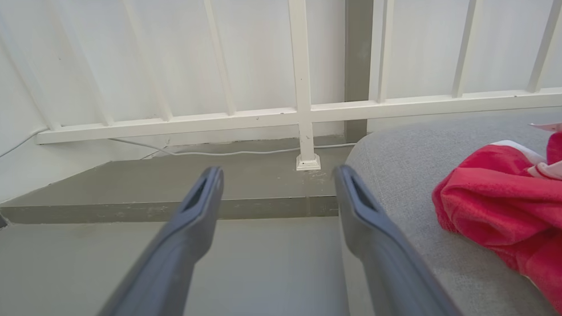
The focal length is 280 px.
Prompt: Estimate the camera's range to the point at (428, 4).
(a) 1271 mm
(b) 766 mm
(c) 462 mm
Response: (b)

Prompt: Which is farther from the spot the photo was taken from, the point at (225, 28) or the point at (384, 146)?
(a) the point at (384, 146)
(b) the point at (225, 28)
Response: (b)

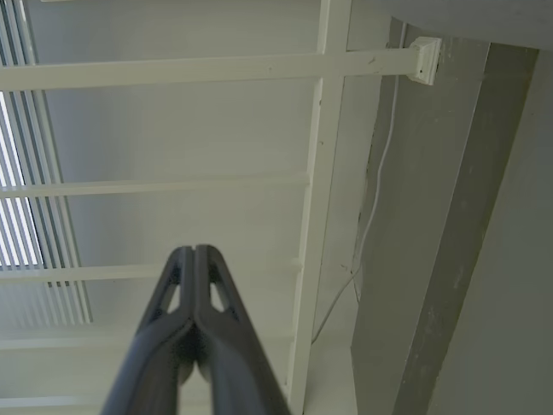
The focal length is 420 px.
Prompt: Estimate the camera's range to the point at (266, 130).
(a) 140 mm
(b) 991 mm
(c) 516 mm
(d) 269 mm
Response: (b)

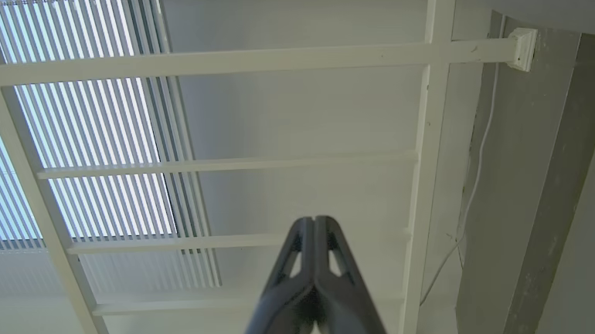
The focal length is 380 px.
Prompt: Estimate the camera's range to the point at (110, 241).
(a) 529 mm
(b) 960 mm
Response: (b)

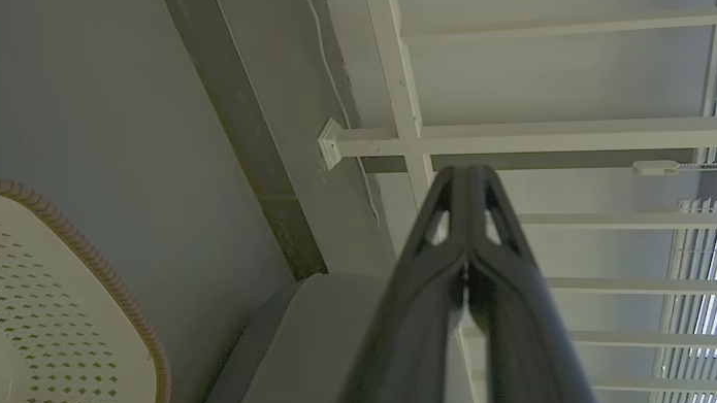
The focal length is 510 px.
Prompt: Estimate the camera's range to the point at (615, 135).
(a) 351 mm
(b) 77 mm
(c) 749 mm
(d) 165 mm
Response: (c)

